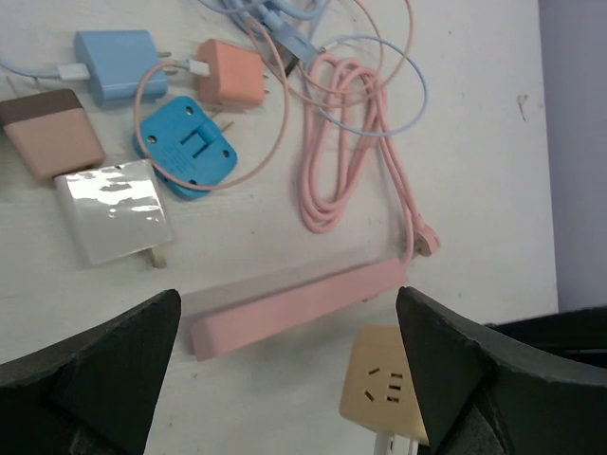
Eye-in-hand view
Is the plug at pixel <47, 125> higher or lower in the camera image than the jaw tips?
The plug at pixel <47, 125> is higher in the camera image.
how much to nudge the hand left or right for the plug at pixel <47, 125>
5.4 in left or so.
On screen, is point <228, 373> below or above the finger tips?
In the image, point <228, 373> is below the finger tips.
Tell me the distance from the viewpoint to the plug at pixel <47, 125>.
I'd estimate 8.1 in.
